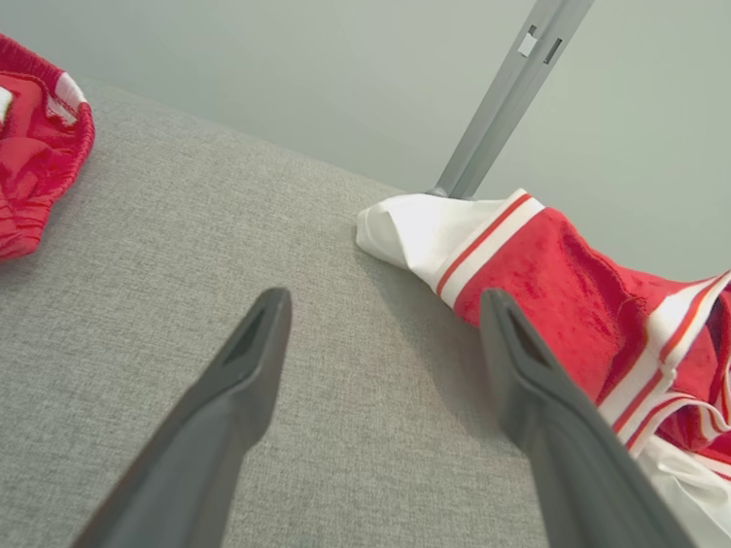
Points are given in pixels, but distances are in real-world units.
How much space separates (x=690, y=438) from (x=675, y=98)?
0.585 metres

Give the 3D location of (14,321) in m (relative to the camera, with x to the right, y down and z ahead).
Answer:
(-0.125, 0.017, 0.167)

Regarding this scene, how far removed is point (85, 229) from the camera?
21.2cm

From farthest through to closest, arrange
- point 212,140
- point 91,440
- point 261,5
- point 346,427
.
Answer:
point 261,5 → point 212,140 → point 346,427 → point 91,440

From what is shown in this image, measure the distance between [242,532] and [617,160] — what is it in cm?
72.3

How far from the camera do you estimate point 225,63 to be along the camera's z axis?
1.931ft

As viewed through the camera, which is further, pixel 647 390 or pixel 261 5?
pixel 261 5

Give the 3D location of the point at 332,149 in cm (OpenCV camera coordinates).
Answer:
(-4.5, -17.6, 67.0)

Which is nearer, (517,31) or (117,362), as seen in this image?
(117,362)

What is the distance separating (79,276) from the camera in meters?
0.192

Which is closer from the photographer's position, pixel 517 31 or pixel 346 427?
pixel 346 427

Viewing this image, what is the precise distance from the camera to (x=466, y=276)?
0.748 ft

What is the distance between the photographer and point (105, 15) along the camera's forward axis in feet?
1.774

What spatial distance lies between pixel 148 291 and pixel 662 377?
0.212 meters

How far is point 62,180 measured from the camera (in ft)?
0.688

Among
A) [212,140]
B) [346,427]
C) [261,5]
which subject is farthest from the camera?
[261,5]

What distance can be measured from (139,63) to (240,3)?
14.6 cm

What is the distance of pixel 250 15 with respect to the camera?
1.830 ft

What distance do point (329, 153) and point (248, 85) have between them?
13.6 centimetres

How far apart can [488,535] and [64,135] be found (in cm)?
27.4

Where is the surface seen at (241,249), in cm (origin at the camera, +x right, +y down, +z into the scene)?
(-6.2, -1.3, 24.2)

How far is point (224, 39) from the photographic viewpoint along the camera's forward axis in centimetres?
57.1

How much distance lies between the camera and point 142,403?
0.538ft
